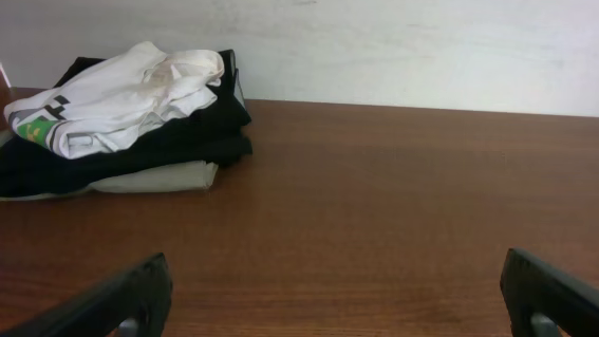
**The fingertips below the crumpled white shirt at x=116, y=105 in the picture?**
yes

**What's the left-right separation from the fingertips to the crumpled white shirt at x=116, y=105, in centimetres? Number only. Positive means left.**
27.4

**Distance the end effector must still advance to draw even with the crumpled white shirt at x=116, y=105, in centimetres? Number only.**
32.8

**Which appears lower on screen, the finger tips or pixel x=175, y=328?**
pixel x=175, y=328

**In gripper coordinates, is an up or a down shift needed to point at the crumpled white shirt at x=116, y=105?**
down

